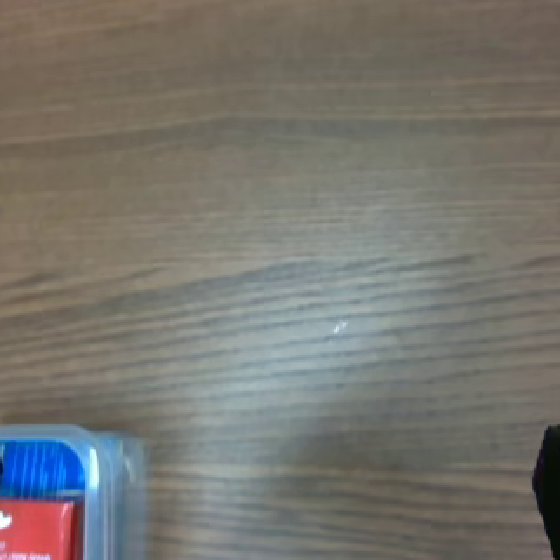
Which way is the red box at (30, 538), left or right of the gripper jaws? left
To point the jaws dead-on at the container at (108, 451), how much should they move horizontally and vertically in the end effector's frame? left: 2.6 inches, down: 4.3 inches
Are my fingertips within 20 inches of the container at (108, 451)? yep
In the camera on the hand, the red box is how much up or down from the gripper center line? down: 6.4 inches
